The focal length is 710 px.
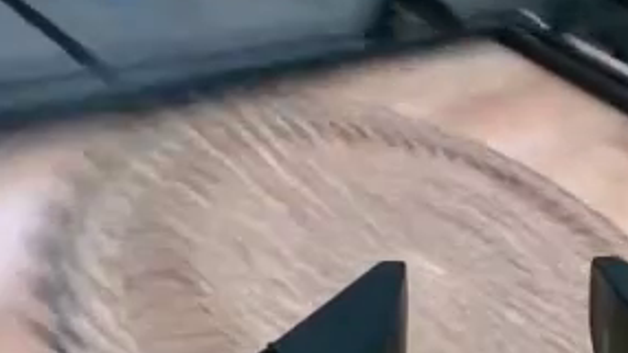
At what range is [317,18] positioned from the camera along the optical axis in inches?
132.73

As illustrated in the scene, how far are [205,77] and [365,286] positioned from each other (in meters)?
0.424

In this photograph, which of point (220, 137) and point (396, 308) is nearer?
point (396, 308)

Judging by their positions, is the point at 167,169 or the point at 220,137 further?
the point at 220,137

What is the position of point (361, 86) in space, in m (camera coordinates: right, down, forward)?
(0.041, -0.076, 0.600)

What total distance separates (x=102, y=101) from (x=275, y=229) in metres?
0.136

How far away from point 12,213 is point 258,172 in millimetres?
133

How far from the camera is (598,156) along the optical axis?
1.994ft

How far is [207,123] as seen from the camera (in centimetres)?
46.8

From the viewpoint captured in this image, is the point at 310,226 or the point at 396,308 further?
the point at 310,226

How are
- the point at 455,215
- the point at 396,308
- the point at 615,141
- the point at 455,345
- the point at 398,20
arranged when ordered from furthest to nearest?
the point at 398,20, the point at 615,141, the point at 455,215, the point at 455,345, the point at 396,308

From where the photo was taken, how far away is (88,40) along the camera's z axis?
256.2 centimetres

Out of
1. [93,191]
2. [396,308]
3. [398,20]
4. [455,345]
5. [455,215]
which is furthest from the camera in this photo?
[398,20]

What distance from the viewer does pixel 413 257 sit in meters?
0.401

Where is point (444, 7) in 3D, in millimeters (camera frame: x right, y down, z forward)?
(137, -177, 732)

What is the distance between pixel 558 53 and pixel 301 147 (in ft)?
1.451

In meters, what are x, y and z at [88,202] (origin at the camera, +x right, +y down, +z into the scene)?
(-0.108, 0.013, 0.373)

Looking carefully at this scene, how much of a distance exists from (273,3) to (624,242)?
3.051m

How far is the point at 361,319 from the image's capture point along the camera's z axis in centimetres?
8.4

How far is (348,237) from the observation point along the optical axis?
402 millimetres

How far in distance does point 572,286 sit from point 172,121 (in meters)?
0.266

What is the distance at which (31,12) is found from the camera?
105.28 inches

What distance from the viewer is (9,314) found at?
12.03 inches
